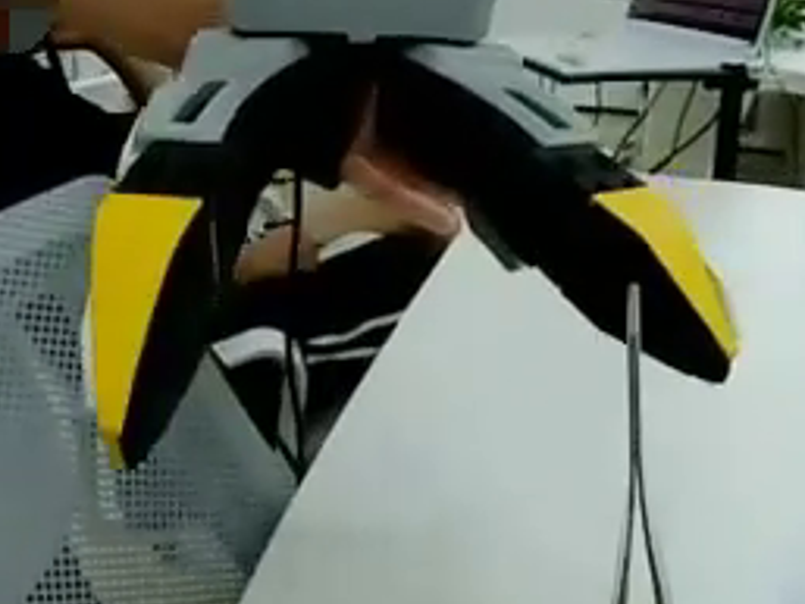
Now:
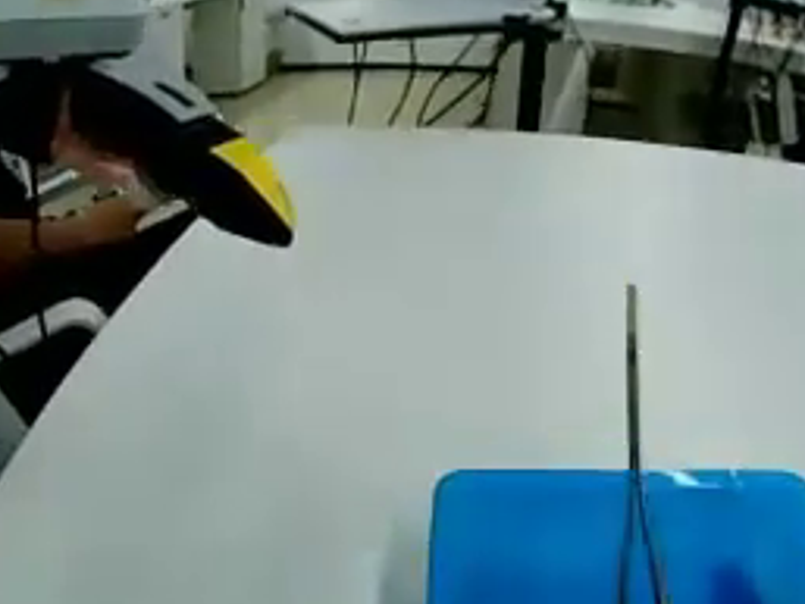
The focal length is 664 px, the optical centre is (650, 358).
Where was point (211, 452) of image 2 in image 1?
[551, 517]
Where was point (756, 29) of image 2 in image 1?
out of view
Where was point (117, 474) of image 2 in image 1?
[436, 540]
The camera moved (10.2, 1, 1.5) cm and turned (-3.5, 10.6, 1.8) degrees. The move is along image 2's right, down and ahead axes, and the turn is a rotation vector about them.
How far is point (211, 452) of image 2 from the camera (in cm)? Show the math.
Same point in image 1: (551, 517)
Lens distortion: too large to triangulate
Depth ≈ 23.7 cm
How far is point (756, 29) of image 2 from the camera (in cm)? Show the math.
Same point in image 1: out of view, so can't triangulate
Depth ≈ 191.1 cm
